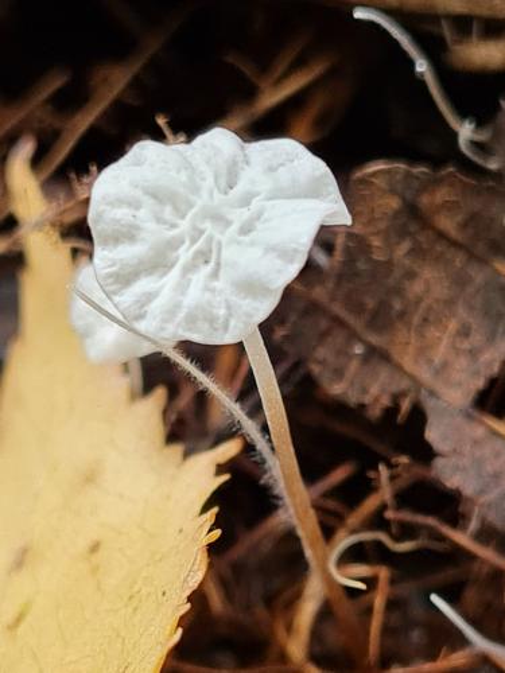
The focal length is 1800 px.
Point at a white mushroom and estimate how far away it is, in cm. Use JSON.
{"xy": [218, 269], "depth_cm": 7.7}
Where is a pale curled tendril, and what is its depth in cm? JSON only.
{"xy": [435, 89], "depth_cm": 9.0}
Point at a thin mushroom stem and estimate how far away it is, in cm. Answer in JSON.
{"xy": [272, 462], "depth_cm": 8.4}
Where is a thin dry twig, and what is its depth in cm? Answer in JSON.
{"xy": [276, 93], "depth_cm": 10.0}
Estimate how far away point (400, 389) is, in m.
0.089
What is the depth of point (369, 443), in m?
0.092
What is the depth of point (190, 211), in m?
0.078
